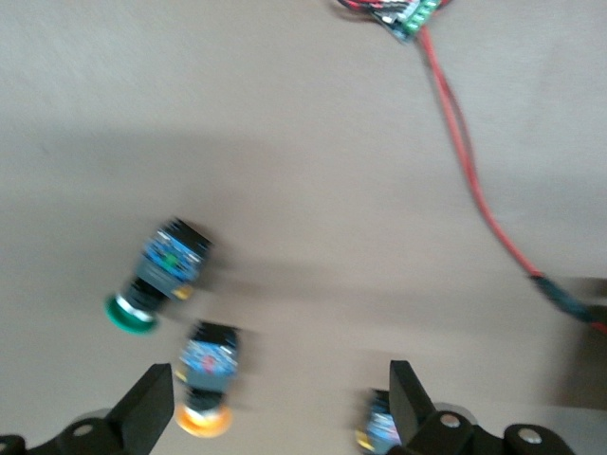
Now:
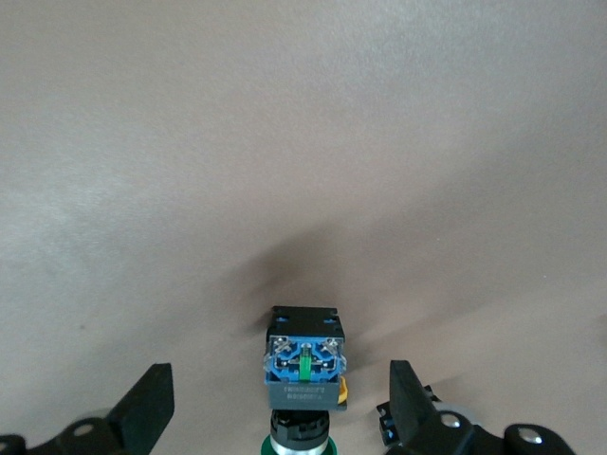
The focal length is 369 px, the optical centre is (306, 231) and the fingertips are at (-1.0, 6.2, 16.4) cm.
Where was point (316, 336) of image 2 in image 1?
[188, 248]
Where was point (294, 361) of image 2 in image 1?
[165, 254]
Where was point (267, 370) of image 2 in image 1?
[145, 248]
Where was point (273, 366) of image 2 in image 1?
[150, 247]
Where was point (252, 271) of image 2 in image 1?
[178, 189]
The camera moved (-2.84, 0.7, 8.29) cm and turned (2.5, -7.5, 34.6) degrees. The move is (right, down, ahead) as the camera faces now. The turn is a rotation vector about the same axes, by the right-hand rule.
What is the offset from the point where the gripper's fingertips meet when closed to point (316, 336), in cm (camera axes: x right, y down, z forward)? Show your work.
Match in image 1: (188, 248)
Lens distortion: small
With the camera's turn undone = (188, 248) rotated by (-2.5, 7.5, -34.6) degrees = (270, 311)
Parallax in x = 270 - 316 = -46 px
Pixels from centre = 270 - 306 = -36 px
Depth = (focal length × move right - pixels from centre × move ahead) / parallax = (369 × (-2.84) - (-36) × 8.29) / (-46) = (-1047.96 - (-298.44)) / (-46) = -749.52 / (-46) = 16.3 cm
Right of the camera = (x - centre x) × depth / focal length = (316 - 306) × 16.3 / 369 = 0.4 cm
Down from the camera = (y - centre y) × depth / focal length = (336 - 231) × 16.3 / 369 = 4.6 cm
Offset = (right, down, depth) - fingertips = (0.4, 4.6, 16.3) - (-1.0, 6.2, 16.4) = (1.4, -1.6, -0.1) cm
If I closed now, would that point be between the fingertips? maybe
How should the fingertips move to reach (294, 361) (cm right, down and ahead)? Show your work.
Match in image 1: (165, 254)
Lens distortion: small
With the camera's turn undone = (165, 254) rotated by (-2.5, 7.5, -34.6) degrees = (255, 328)
Parallax in x = 255 - 294 = -39 px
Pixels from centre = 255 - 306 = -51 px
Depth = (focal length × move right - pixels from centre × move ahead) / parallax = (369 × (-2.84) - (-51) × 8.29) / (-39) = (-1047.96 - (-422.79)) / (-39) = -625.17 / (-39) = 16.0 cm
Right of the camera = (x - centre x) × depth / focal length = (294 - 306) × 16.0 / 369 = -0.5 cm
Down from the camera = (y - centre y) × depth / focal length = (361 - 231) × 16.0 / 369 = 5.6 cm
Offset = (right, down, depth) - fingertips = (-0.5, 5.6, 16.0) - (-1.0, 6.2, 16.4) = (0.5, -0.6, -0.4) cm
If I closed now, would that point be between the fingertips? yes
